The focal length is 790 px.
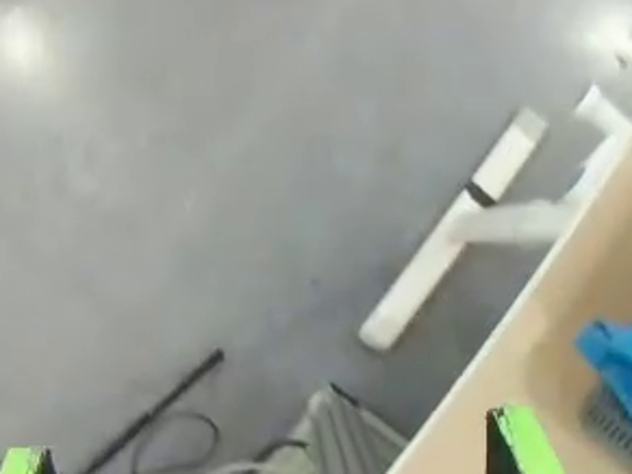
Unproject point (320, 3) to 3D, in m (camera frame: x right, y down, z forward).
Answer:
(0.009, -0.425, 1.389)

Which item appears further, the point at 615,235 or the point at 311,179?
the point at 311,179

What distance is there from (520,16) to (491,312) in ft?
1.819

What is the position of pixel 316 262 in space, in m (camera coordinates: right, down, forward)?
(0.000, 0.044, 1.391)

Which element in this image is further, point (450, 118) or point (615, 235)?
point (450, 118)

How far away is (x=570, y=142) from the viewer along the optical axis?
4.644ft

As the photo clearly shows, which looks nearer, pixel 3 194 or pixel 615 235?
pixel 615 235

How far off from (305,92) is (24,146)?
52.2cm

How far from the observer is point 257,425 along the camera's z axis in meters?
1.389

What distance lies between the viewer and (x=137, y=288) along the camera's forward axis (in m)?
1.375

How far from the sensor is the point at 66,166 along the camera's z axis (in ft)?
4.481

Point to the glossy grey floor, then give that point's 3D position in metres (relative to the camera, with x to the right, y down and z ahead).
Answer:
[140,9], at (-0.321, -0.414, 1.371)

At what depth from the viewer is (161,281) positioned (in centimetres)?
137.7

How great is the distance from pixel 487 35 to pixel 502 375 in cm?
101.5

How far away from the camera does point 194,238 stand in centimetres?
137.9

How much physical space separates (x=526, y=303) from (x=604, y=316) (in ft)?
0.198

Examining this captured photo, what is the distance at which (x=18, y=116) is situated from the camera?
1360 millimetres

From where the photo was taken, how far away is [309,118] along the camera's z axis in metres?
1.389
